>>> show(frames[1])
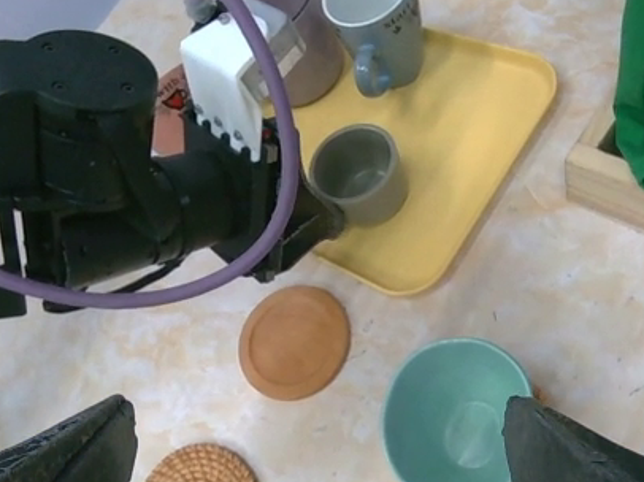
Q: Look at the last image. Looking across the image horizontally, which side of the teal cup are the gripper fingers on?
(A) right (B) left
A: (B) left
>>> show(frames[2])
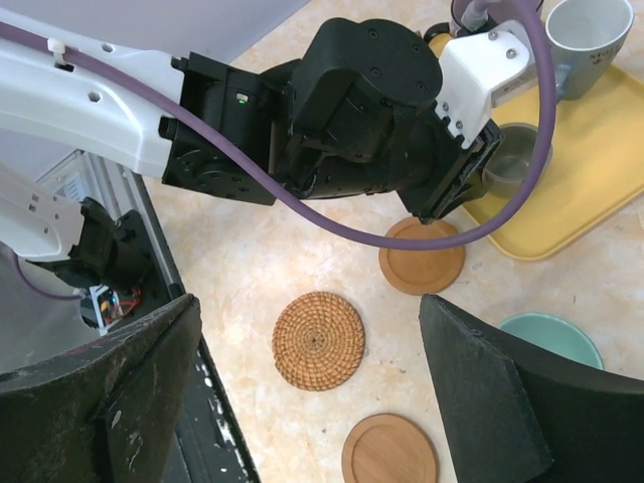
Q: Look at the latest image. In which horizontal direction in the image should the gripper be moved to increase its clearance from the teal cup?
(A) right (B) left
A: (B) left
